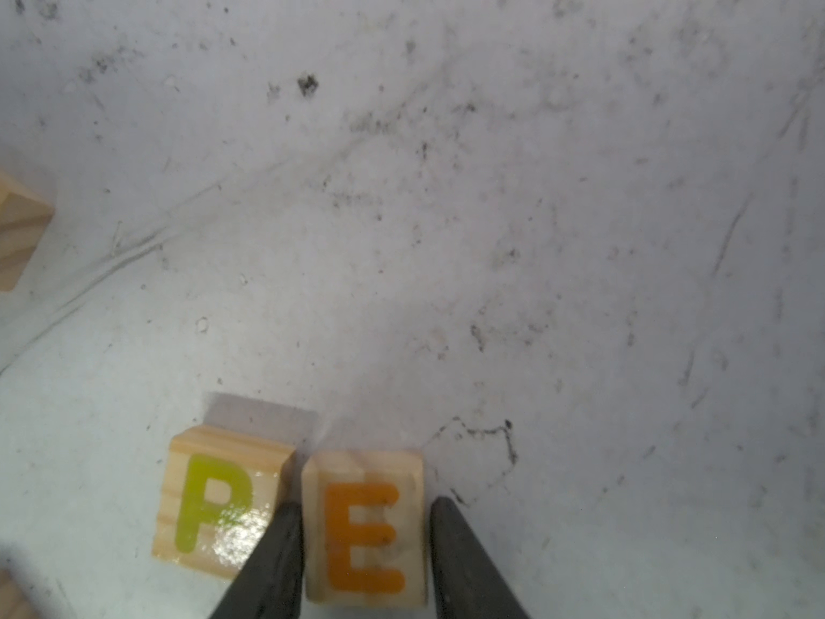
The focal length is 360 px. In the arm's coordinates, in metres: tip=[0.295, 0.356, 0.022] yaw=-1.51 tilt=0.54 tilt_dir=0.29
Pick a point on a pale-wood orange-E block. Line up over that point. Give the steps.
Pale-wood orange-E block: at (365, 536)
Where the gripper would land: (365, 522)
Gap right in the picture ≈ 0.002 m
Gap up in the picture ≈ 0.001 m
Picture right, in the arm's axes = (cos(yaw), sin(yaw)) = (cos(-1.51), sin(-1.51)) = (0.061, -0.998)
Picture up, in the arm's axes = (-sin(yaw), cos(yaw)) = (0.998, 0.061)
Move = gap right · picture right + gap up · picture up = 0.002 · (0.061, -0.998) + 0.001 · (0.998, 0.061) = (0.001, -0.002) m
Target = tip + move = (0.295, 0.356) + (0.001, -0.002) = (0.296, 0.354) m
Length of the move = √(0.001² + (-0.002)²) = 0.002 m
Already lined up (within 0.02 m)? 0.002 < 0.02, so yes
